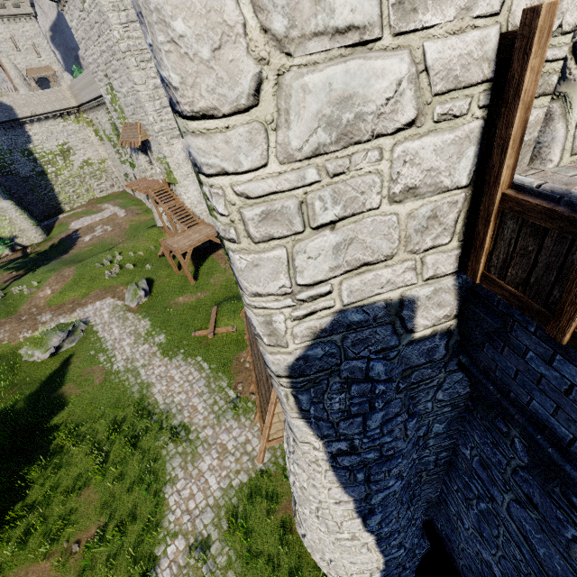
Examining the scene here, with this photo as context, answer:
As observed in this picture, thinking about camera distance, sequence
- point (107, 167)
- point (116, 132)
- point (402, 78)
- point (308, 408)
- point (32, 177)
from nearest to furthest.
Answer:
1. point (402, 78)
2. point (308, 408)
3. point (116, 132)
4. point (32, 177)
5. point (107, 167)

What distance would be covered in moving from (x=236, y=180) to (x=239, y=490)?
484 inches

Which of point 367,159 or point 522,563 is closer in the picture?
point 367,159

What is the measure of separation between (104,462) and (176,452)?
133 inches

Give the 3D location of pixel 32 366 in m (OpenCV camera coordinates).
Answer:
(-16.99, 5.18, 19.17)

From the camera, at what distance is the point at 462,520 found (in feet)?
22.9

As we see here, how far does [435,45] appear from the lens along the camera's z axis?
211cm

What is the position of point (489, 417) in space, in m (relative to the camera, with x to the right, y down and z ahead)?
(3.20, 2.05, 4.58)

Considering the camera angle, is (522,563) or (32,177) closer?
(522,563)

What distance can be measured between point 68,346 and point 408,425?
23.1 meters

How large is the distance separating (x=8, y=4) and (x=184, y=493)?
9569cm

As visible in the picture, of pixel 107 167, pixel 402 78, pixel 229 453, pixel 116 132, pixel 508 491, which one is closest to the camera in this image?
pixel 402 78

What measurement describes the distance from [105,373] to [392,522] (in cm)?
1732

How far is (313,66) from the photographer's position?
6.61 ft

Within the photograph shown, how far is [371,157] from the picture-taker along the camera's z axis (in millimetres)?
2453

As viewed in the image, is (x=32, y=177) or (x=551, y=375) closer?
(x=551, y=375)

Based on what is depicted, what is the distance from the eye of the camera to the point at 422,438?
578cm

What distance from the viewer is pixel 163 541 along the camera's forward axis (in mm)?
10195

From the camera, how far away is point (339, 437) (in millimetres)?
4652

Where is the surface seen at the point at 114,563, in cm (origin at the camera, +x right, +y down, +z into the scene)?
(-595, 936, 984)

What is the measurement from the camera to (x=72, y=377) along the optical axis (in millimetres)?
17641

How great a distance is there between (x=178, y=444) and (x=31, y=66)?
90736 millimetres

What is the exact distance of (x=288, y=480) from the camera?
1078 cm
